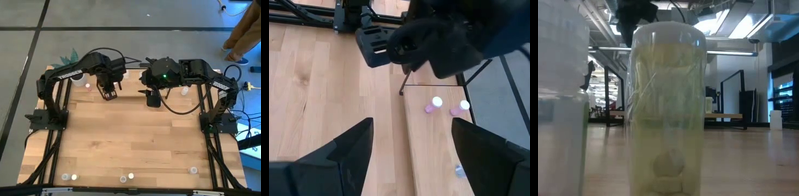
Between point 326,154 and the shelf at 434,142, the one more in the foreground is point 326,154.
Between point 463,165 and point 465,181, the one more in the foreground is point 463,165.
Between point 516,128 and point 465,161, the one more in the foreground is point 465,161.
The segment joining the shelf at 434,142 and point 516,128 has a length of 65 inches.
